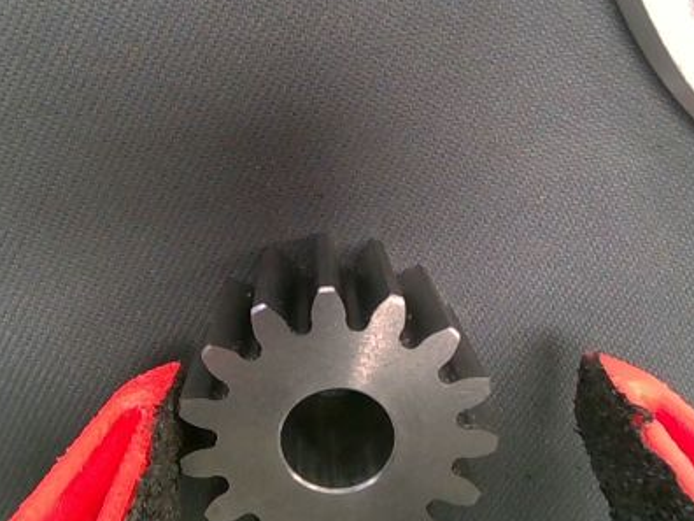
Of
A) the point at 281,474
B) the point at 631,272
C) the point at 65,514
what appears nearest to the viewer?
the point at 65,514

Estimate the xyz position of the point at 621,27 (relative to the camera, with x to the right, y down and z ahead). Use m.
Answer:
(0.039, -0.033, 0.095)

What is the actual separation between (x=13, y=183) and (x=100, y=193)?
0.013m

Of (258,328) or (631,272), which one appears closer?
(258,328)

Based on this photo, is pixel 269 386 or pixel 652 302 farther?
pixel 652 302

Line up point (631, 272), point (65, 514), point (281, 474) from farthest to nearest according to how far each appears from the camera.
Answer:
point (631, 272) > point (281, 474) > point (65, 514)

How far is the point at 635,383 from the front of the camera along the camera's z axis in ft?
0.266

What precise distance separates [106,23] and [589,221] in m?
0.077

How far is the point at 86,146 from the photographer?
0.096 meters

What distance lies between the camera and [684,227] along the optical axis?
106mm

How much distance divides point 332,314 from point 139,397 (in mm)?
24

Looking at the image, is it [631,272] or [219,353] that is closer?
[219,353]

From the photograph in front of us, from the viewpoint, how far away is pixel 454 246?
0.105m

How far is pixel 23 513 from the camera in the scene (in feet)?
0.213

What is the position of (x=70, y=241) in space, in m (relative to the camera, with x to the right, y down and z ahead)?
(-0.041, -0.003, 0.100)

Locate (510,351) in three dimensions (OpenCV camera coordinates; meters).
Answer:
(0.027, 0.015, 0.112)

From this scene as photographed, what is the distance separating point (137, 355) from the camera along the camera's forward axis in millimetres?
107

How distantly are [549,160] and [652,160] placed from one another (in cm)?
1.6

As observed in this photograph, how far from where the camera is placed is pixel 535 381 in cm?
11.4

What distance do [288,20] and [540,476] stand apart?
0.086 metres

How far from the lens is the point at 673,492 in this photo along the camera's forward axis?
0.229 ft

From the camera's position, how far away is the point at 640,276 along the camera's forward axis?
0.109m

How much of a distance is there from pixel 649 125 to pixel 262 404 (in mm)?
69
